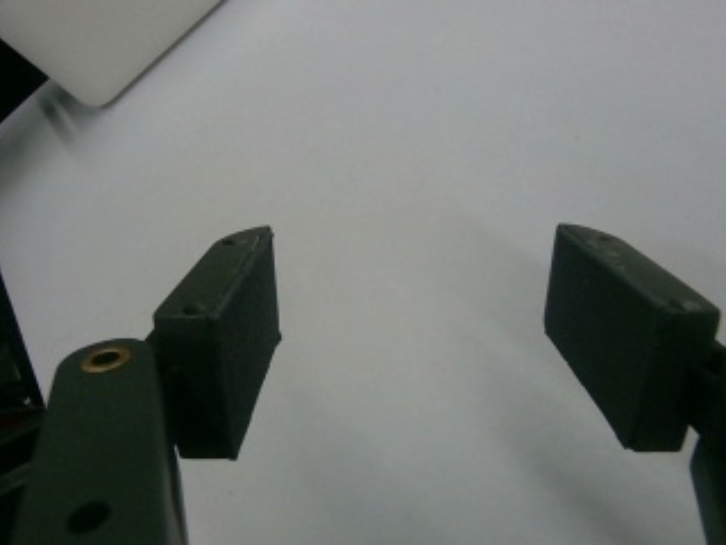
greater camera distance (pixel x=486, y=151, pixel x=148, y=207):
pixel x=148, y=207
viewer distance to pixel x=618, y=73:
20 centimeters
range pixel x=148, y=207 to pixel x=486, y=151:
20 centimeters
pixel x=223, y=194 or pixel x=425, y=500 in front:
pixel x=425, y=500
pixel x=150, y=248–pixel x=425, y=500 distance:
20 centimeters
